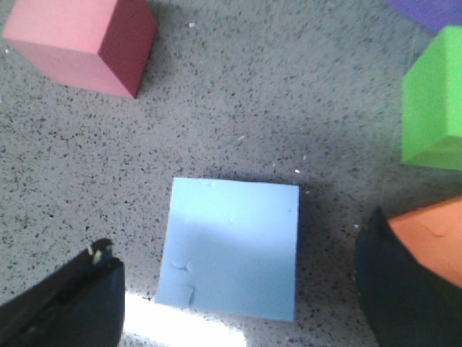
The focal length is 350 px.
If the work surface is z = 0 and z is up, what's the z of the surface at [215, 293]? 2.3 inches
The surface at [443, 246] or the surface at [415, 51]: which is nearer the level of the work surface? the surface at [415, 51]
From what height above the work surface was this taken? 9.0 inches
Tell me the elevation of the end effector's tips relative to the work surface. 4.2 inches
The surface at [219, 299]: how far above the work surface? 2.3 inches
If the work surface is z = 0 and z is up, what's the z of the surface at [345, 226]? 0.0 inches
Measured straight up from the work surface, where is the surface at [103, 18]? 2.3 inches
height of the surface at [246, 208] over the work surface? 2.3 inches
